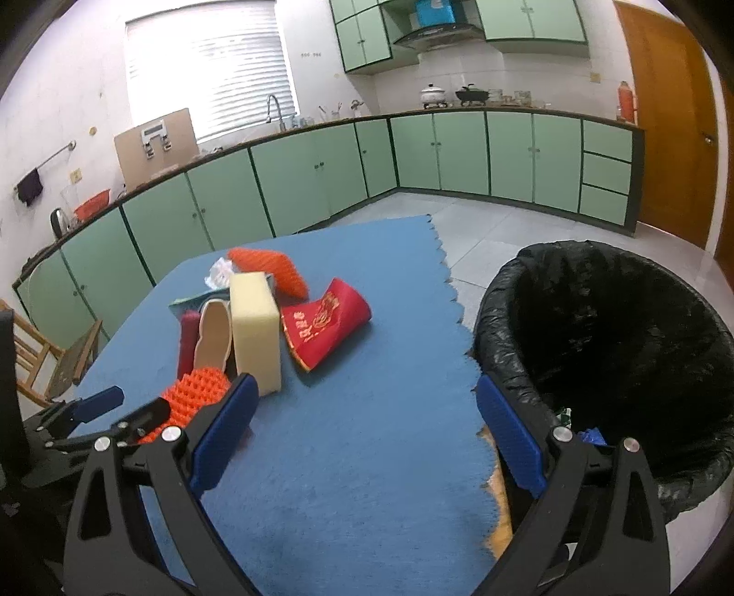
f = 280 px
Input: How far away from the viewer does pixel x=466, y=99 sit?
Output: Around 1.75 m.
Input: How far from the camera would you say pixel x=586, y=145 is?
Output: Around 1.18 m.
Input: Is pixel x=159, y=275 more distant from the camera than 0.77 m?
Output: yep
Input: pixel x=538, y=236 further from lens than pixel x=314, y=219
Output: nope
